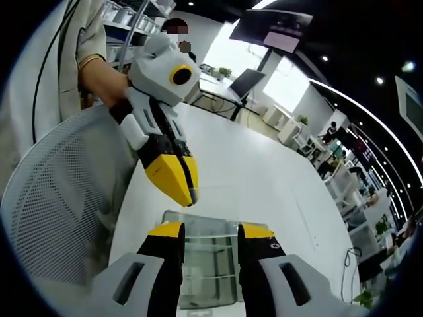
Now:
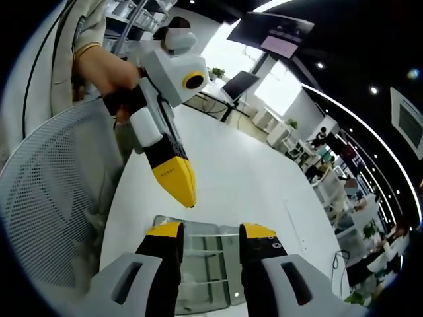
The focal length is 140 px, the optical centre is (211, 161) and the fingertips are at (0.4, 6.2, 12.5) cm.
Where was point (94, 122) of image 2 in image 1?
[103, 125]
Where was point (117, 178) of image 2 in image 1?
[128, 178]
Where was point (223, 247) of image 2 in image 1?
[231, 242]
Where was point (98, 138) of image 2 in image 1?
[108, 140]
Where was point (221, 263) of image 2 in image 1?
[229, 258]
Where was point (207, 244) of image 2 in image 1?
[216, 238]
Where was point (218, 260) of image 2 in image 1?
[226, 255]
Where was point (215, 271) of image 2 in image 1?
[224, 266]
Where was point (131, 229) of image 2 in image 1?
[143, 226]
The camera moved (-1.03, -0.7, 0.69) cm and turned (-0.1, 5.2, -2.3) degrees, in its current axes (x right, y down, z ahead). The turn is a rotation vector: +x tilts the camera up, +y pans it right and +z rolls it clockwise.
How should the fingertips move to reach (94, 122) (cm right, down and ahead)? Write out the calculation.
Match in image 1: (103, 125)
Lens distortion: too large to triangulate
Depth ≈ 16.3 cm
Right of the camera ≈ -19.4 cm
Down from the camera ≈ -6.4 cm
From the fingertips = (right, down, depth) - fingertips = (-19.4, -6.4, 16.3) - (0.4, 6.2, 12.5) = (-19.8, -12.6, 3.8) cm
Is that point where the fingertips would close? no
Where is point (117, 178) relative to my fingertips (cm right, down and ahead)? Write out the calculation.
Match in image 1: (128, 178)
Lens distortion: too large to triangulate
Depth ≈ 25.7 cm
Right of the camera ≈ -20.9 cm
Down from the camera ≈ 3.8 cm
From the fingertips = (right, down, depth) - fingertips = (-20.9, 3.8, 25.7) - (0.4, 6.2, 12.5) = (-21.3, -2.4, 13.2) cm
Is that point where the fingertips would close? no
